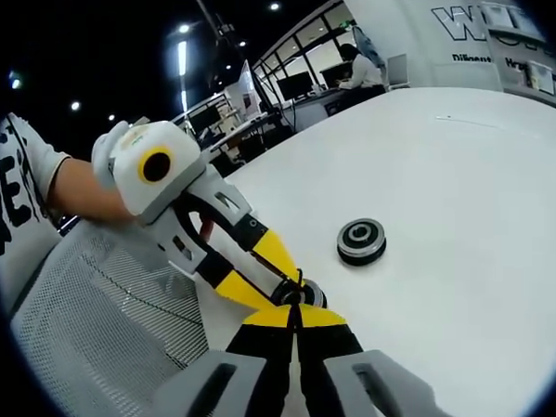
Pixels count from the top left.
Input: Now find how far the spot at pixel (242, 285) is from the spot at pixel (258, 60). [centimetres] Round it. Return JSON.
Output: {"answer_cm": 570}
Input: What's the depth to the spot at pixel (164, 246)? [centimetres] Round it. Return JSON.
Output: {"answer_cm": 14}
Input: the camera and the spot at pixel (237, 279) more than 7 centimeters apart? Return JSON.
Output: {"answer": true}
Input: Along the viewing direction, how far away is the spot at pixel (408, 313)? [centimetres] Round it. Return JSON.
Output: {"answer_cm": 10}
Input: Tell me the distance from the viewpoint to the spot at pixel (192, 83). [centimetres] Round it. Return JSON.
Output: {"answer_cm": 370}
